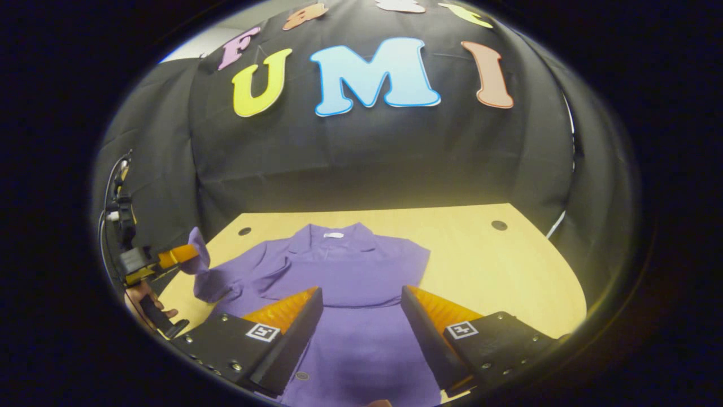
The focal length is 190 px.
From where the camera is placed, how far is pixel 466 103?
0.376 m

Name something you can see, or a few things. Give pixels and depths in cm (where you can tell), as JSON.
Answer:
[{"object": "raised cuff", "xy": [202, 262]}, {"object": "pale wooden table", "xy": [497, 271], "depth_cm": 28.3}, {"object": "purple button-front garment", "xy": [361, 271], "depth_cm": 36.0}]

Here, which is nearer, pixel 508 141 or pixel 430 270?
pixel 430 270

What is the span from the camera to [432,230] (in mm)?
471

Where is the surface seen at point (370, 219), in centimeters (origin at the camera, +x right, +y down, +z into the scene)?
(2.5, 3.9, 57.1)

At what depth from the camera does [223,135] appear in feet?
1.823

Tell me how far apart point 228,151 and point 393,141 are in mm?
680

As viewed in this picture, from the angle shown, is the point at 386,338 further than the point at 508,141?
No

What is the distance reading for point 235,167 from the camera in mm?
622

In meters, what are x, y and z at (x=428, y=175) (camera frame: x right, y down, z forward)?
(0.205, -0.114, 0.527)

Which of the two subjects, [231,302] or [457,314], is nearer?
[457,314]

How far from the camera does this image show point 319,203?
0.646 meters

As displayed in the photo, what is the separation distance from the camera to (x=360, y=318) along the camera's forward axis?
0.819ft

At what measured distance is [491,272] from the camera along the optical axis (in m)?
0.288

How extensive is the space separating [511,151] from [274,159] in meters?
0.829

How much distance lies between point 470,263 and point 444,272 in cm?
6.6

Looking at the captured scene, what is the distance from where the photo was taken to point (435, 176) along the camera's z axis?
20.65 inches

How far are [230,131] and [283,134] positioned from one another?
29.6cm
